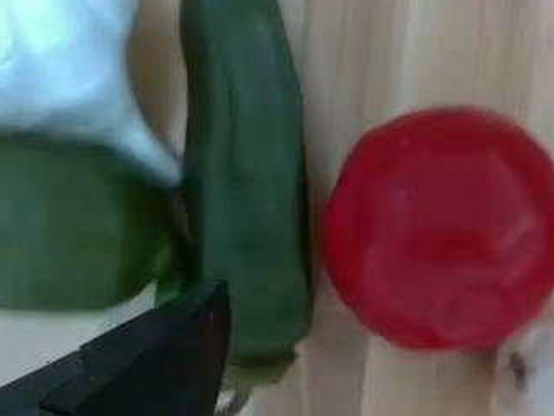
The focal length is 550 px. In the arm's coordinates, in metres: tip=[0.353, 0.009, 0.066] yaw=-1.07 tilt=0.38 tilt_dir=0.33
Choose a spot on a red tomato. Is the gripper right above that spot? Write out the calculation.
Red tomato: at (444, 227)
Where the gripper would land: (392, 295)
Error right in the picture ≈ 0.011 m
Error up in the picture ≈ 0.016 m
Picture right, in the arm's axes = (cos(yaw), sin(yaw)) = (cos(-1.07), sin(-1.07)) = (0.480, -0.877)
Picture up, in the arm's axes = (-sin(yaw), cos(yaw)) = (0.877, 0.480)
Move = error right × picture right + error up × picture up = 0.011 × (0.480, -0.877) + 0.016 × (0.877, 0.480) = (0.019, -0.002) m
Goal = tip + move = (0.353, 0.009) + (0.019, -0.002) = (0.372, 0.007) m
Distance to move = √(0.019² + (-0.002)²) = 0.019 m
Lined up (within 0.02 m)? 0.019 < 0.02, so yes
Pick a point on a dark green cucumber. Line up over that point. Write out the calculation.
Dark green cucumber: at (244, 138)
Where the gripper would land: (392, 295)
Error right in the picture ≈ -0.037 m
Error up in the picture ≈ 0.040 m
Picture right, in the arm's axes = (cos(yaw), sin(yaw)) = (cos(-1.07), sin(-1.07)) = (0.480, -0.877)
Picture up, in the arm's axes = (-sin(yaw), cos(yaw)) = (0.877, 0.480)
Move = error right × picture right + error up × picture up = -0.037 × (0.480, -0.877) + 0.040 × (0.877, 0.480) = (0.017, 0.052) m
Goal = tip + move = (0.353, 0.009) + (0.017, 0.052) = (0.370, 0.061) m
Distance to move = √(0.017² + 0.052²) = 0.055 m
Already lined up (within 0.02 m)? 0.055 ≥ 0.02, so no
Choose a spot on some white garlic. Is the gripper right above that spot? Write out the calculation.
White garlic: at (34, 26)
Where the gripper would land: (392, 295)
Error right in the picture ≈ -0.082 m
Error up in the picture ≈ 0.062 m
Picture right, in the arm's axes = (cos(yaw), sin(yaw)) = (cos(-1.07), sin(-1.07)) = (0.480, -0.877)
Picture up, in the arm's axes = (-sin(yaw), cos(yaw)) = (0.877, 0.480)
Move = error right × picture right + error up × picture up = -0.082 × (0.480, -0.877) + 0.062 × (0.877, 0.480) = (0.015, 0.102) m
Goal = tip + move = (0.353, 0.009) + (0.015, 0.102) = (0.368, 0.111) m
Distance to move = √(0.015² + 0.102²) = 0.103 m
Lined up (within 0.02 m)? 0.103 ≥ 0.02, so no
